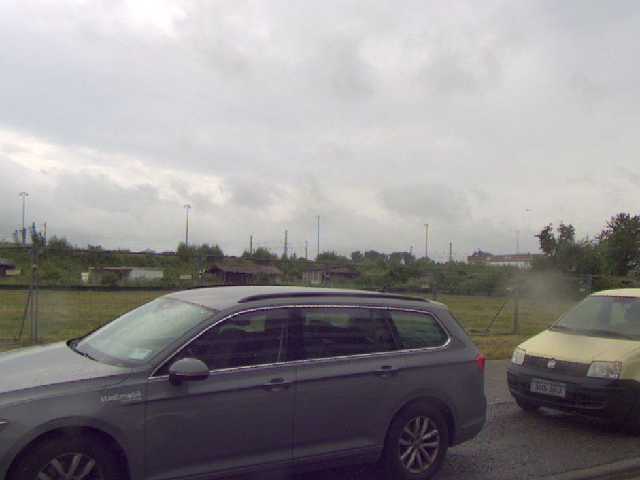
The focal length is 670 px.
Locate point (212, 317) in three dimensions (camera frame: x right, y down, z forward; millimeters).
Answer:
(-744, 518, 4563)

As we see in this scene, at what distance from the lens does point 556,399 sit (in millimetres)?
7501

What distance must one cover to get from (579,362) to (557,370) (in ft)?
0.78

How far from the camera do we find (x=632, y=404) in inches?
291

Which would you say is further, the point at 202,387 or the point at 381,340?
the point at 381,340

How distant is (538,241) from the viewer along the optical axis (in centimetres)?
7994

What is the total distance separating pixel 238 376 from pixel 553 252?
7830 cm

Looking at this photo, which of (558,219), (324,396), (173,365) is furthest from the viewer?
(558,219)

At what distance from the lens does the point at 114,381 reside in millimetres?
4003

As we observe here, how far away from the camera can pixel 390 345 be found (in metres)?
5.29

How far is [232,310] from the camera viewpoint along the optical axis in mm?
4717

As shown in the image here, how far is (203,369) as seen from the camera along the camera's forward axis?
4.30 meters

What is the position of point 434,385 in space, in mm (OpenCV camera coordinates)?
(921, 1137, 5470)

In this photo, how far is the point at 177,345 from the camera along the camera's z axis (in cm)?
436

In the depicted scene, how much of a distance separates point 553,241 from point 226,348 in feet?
260

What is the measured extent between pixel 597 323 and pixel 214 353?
498cm

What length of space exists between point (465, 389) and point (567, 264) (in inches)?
3110

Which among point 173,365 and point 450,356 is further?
point 450,356

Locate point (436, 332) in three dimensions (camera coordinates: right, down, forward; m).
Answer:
(0.97, 0.75, 5.73)

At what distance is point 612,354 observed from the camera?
7421 millimetres

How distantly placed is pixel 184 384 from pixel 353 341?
149 centimetres

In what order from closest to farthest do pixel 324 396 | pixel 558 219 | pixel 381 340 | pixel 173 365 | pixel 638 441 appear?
1. pixel 173 365
2. pixel 324 396
3. pixel 381 340
4. pixel 638 441
5. pixel 558 219

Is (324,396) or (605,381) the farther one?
(605,381)
